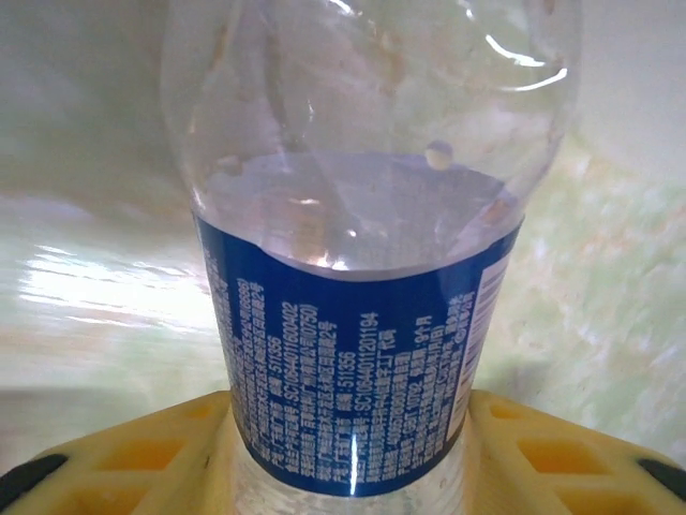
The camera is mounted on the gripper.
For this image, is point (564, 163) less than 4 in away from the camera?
no
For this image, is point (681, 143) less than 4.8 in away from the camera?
no
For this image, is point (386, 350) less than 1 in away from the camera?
no
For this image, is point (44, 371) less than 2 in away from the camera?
no
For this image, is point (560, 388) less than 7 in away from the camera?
no
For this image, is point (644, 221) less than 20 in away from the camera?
yes
